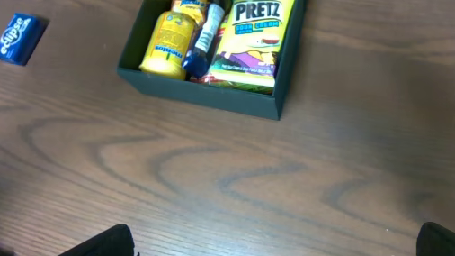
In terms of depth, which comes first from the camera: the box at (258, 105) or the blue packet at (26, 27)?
the box
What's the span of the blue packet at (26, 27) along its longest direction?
3.0 inches
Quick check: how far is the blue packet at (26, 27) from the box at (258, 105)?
15.3 inches
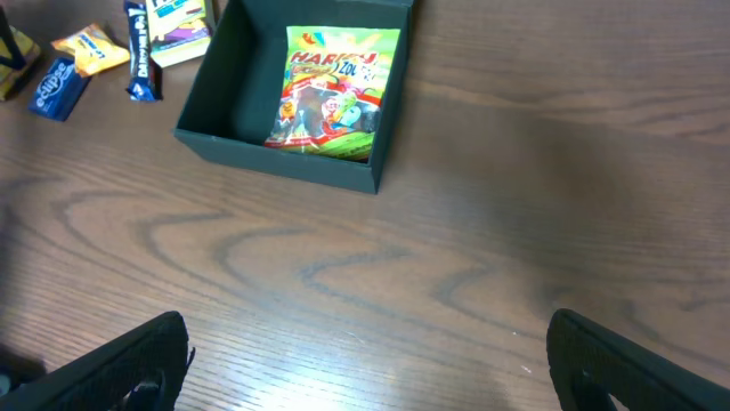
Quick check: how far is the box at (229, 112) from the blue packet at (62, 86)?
8.4 inches
